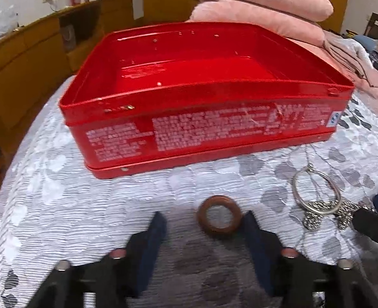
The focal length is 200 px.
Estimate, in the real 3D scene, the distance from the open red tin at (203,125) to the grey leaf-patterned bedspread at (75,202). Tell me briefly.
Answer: ~11.3 cm
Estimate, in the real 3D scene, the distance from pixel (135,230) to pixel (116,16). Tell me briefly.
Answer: ~251.5 cm
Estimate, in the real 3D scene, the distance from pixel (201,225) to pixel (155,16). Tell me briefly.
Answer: ~406.6 cm
